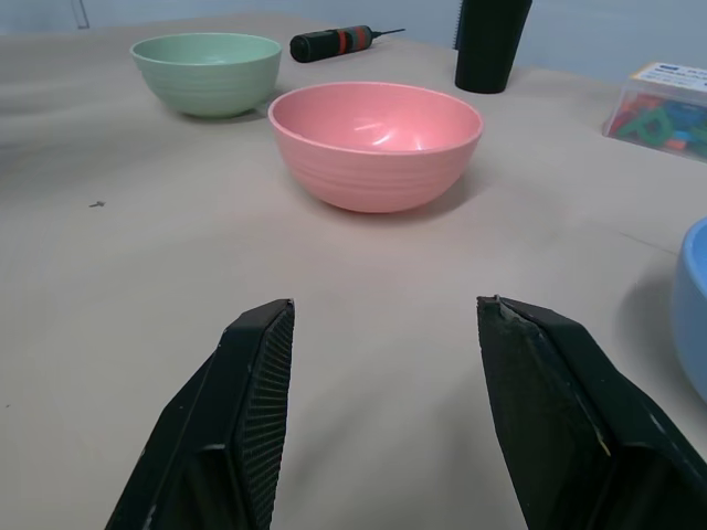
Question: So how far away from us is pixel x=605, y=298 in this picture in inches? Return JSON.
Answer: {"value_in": 8.8}

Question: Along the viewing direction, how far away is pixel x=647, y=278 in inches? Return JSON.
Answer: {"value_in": 9.4}

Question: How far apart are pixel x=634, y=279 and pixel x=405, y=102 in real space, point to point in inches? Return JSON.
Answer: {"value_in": 7.5}

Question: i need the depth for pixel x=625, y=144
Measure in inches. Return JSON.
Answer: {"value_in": 15.9}

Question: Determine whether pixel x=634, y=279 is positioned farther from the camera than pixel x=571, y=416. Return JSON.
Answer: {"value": true}

